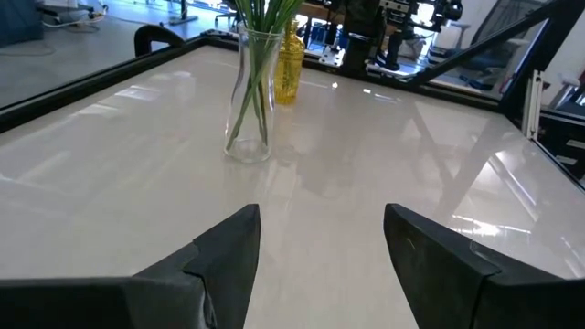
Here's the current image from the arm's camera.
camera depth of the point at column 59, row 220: 9.3 in
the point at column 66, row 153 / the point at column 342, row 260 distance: 11.7 in
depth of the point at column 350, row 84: 25.2 in
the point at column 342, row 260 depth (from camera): 10.0 in
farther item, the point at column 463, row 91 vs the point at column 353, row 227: the point at column 463, row 91
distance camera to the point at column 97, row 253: 8.6 in
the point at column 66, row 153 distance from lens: 11.9 in
